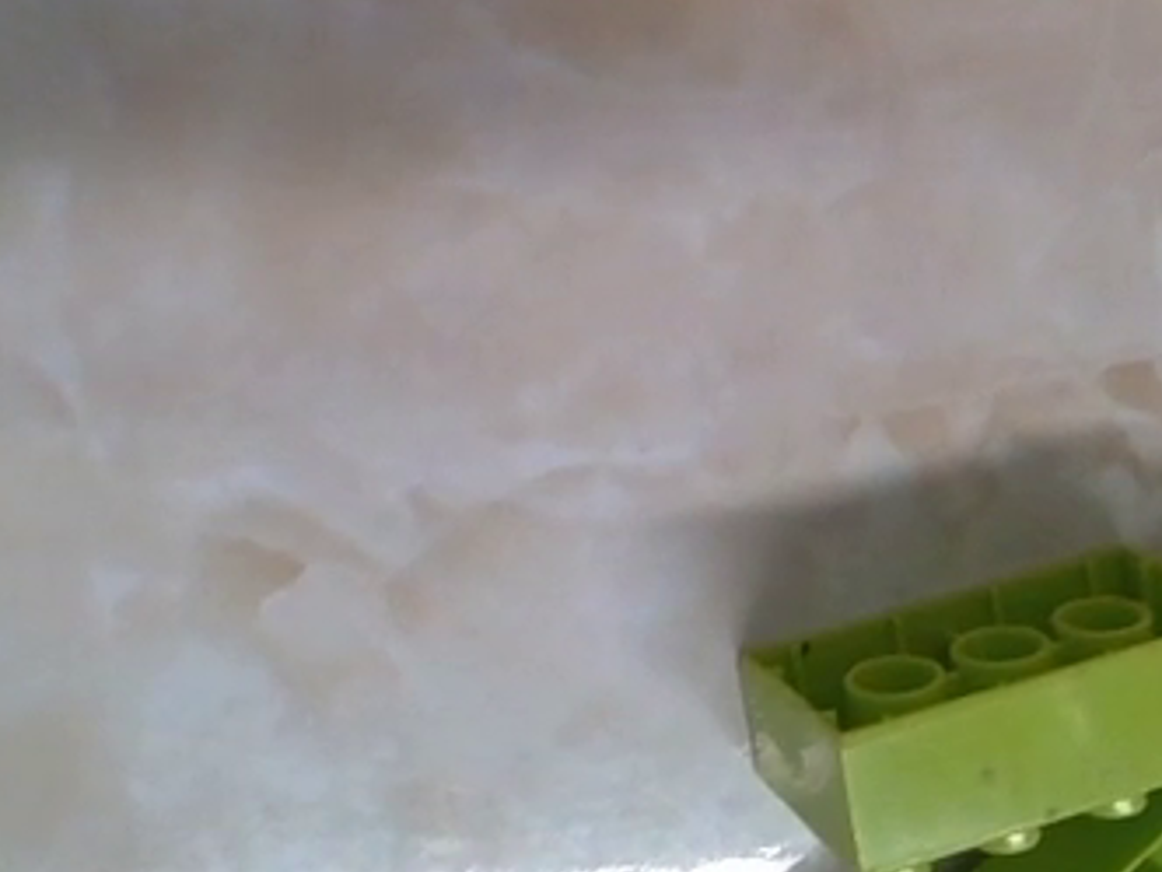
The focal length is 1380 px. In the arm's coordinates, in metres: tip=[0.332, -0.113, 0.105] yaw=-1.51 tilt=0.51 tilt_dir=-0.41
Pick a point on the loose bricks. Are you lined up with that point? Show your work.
Loose bricks: at (1009, 716)
Going straight down, the gripper lands at: (334, 509)
Offset right in the picture ~ 0.080 m
Offset up in the picture ~ -0.023 m
Picture right, in the arm's axes = (cos(yaw), sin(yaw)) = (cos(-1.51), sin(-1.51)) = (0.061, -0.998)
Picture up, in the arm's axes = (-sin(yaw), cos(yaw)) = (0.998, 0.061)
Move = offset right * picture right + offset up * picture up = 0.080 * (0.061, -0.998) + (-0.023) * (0.998, 0.061) = (-0.018, -0.081) m
Target = tip + move = (0.332, -0.113) + (-0.018, -0.081) = (0.314, -0.194) m
Distance to move = sqrt((-0.018)**2 + (-0.081)**2) = 0.083 m
Lined up (within 0.02 m)? 0.083 >= 0.02, so no
